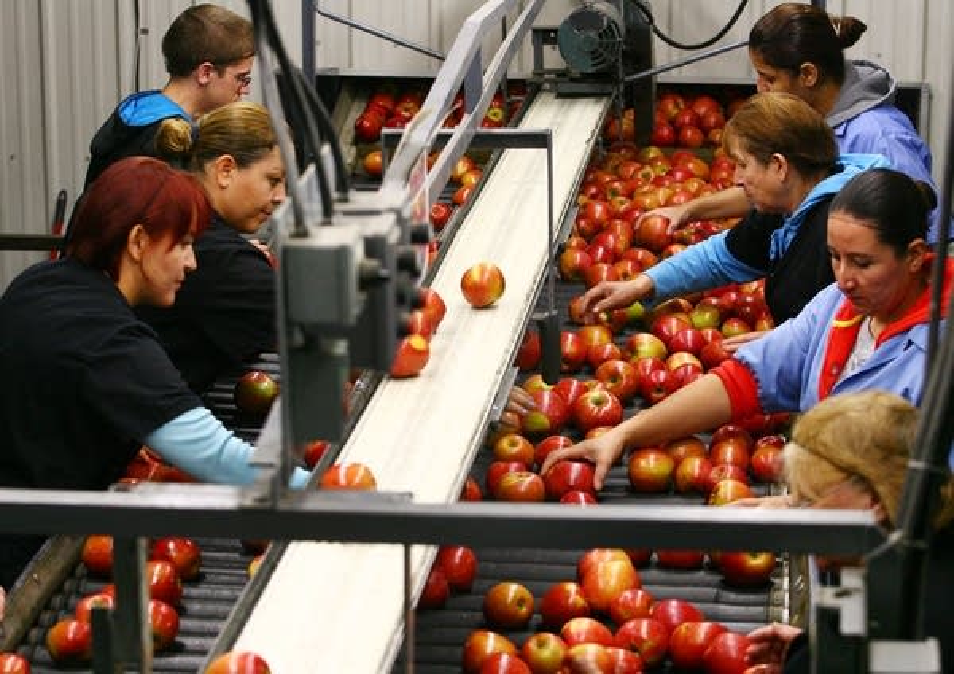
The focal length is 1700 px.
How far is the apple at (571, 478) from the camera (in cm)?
411.3
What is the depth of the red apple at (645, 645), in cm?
352.1
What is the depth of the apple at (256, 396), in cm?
463.3
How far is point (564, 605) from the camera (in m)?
3.691
